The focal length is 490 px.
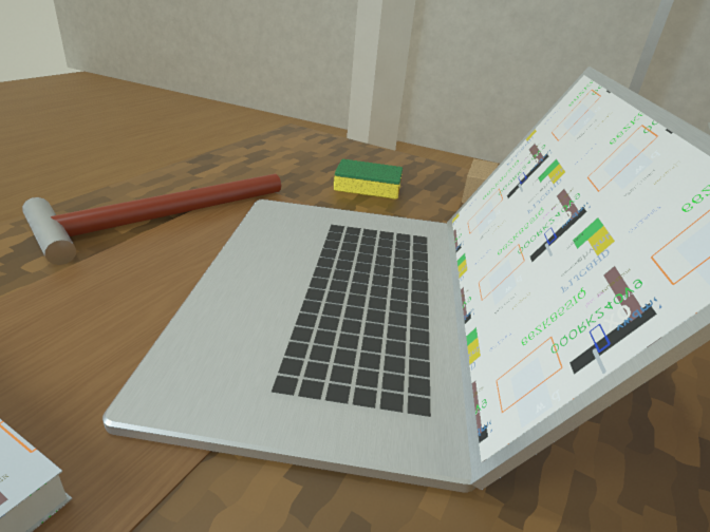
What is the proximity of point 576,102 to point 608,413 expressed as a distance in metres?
0.28

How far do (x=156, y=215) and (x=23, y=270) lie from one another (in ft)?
0.48

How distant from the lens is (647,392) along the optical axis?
39.4cm

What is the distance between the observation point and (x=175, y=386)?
1.101 ft

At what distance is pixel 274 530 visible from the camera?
272 mm

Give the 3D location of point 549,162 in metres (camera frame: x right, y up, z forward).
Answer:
(0.176, 0.094, 0.444)

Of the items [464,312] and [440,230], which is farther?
[440,230]

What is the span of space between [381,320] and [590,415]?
19.4 centimetres

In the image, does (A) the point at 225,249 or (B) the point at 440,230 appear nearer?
(A) the point at 225,249

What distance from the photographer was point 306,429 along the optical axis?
1.035 ft

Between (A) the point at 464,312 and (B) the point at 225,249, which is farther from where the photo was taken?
(B) the point at 225,249

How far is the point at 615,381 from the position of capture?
0.801 ft

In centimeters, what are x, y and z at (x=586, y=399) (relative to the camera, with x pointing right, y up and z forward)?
(12.0, -6.9, 25.3)

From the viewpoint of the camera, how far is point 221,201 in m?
0.60

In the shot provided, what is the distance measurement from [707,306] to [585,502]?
0.501 feet

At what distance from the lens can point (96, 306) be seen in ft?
1.38

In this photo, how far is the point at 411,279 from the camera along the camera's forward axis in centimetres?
48.0
